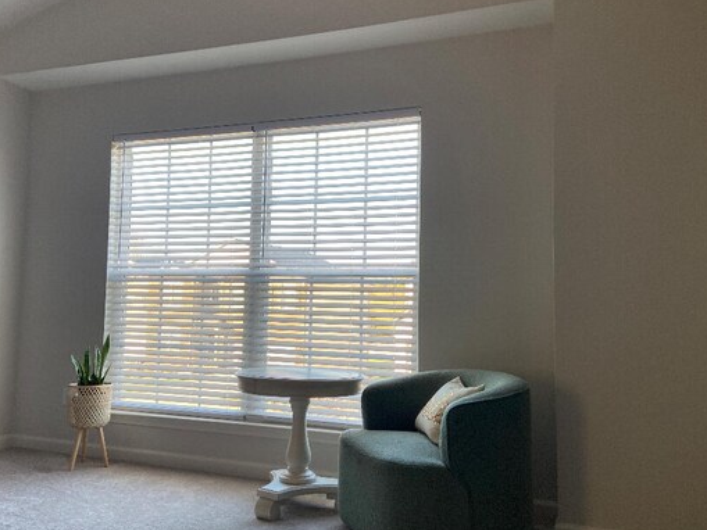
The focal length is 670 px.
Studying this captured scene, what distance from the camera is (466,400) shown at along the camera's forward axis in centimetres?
268

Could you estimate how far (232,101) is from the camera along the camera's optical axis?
4272 mm

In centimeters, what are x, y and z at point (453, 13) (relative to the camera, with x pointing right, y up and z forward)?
(51, 130, 345)

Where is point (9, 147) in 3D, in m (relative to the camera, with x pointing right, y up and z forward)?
(-2.42, 0.82, 4.59)

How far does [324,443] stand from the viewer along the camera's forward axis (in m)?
3.82

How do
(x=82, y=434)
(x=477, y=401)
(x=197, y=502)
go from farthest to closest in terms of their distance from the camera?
(x=82, y=434), (x=197, y=502), (x=477, y=401)

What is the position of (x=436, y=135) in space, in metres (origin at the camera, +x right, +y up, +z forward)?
(0.47, 0.73, 3.76)

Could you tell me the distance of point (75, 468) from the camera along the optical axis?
4.03m

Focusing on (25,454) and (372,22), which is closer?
(372,22)

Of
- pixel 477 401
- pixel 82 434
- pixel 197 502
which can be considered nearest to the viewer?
pixel 477 401

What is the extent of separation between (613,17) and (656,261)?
1.15 metres

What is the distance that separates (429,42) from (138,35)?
183cm

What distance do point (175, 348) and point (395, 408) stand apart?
1.70 m

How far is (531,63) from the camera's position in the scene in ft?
11.8

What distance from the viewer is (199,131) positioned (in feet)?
14.2

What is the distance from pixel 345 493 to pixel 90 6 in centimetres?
346

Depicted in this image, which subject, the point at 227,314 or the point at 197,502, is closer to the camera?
the point at 197,502

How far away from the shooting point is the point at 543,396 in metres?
3.44

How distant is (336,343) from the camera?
3919 mm

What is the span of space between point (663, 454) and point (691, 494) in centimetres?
19

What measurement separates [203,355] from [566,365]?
2253mm

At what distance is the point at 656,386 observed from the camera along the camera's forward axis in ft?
9.62

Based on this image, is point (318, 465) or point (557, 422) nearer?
point (557, 422)
